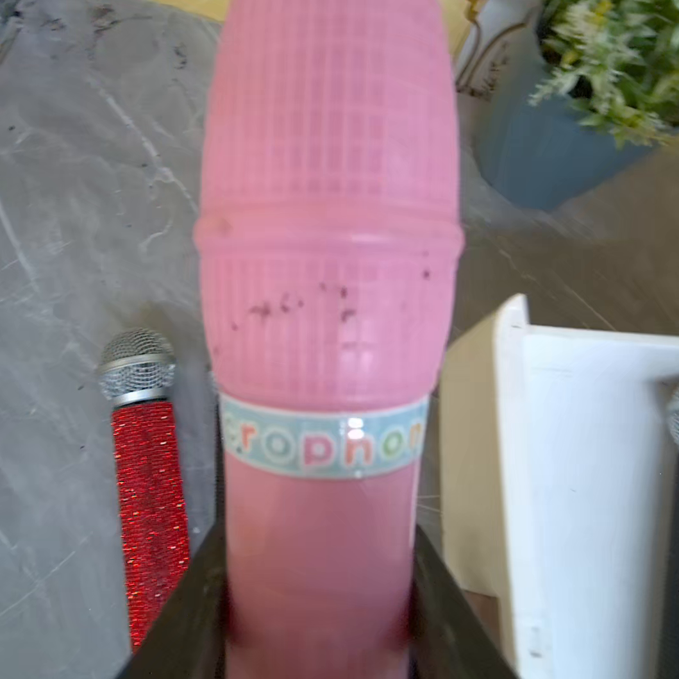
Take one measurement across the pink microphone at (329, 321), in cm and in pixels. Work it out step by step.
Actual size: about 4.1 cm
Edges: (203, 321), (451, 321)
Size in the image = 451 - 203 = 248 px
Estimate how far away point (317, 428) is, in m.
0.06
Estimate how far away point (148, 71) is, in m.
0.41
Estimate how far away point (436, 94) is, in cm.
6.9
